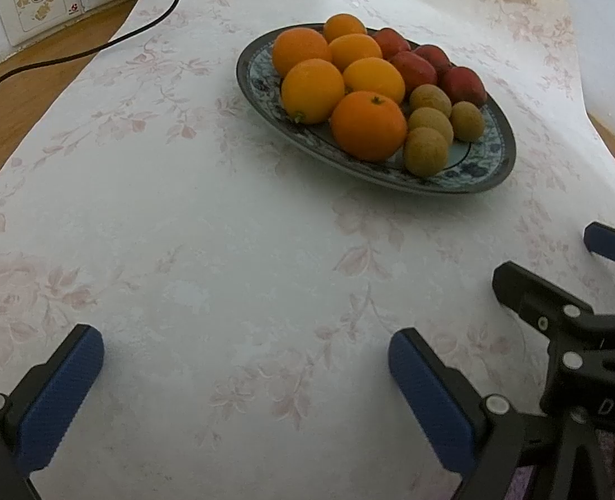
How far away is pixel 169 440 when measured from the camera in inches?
3.58

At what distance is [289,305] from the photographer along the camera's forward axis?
12.3 centimetres

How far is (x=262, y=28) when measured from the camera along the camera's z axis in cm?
24.5

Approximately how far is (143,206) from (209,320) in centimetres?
6.1

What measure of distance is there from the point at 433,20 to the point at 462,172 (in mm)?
299

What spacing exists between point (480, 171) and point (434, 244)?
0.056 metres

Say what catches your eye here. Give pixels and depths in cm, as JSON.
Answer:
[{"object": "blue-patterned plate", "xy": [492, 164], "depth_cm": 16.9}]

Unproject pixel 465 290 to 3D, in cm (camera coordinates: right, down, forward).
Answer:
(7.0, 1.8, 13.9)

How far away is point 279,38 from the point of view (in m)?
0.167

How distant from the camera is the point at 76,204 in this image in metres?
0.130

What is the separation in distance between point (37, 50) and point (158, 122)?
0.704 feet

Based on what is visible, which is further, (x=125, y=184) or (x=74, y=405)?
(x=125, y=184)

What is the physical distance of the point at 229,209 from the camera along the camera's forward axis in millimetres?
141

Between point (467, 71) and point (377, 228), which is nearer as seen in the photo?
point (377, 228)

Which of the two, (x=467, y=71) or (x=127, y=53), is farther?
(x=127, y=53)

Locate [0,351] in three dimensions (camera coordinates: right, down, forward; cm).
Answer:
(-11.7, 4.3, 8.9)

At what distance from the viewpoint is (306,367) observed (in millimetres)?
113

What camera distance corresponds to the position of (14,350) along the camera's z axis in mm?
91
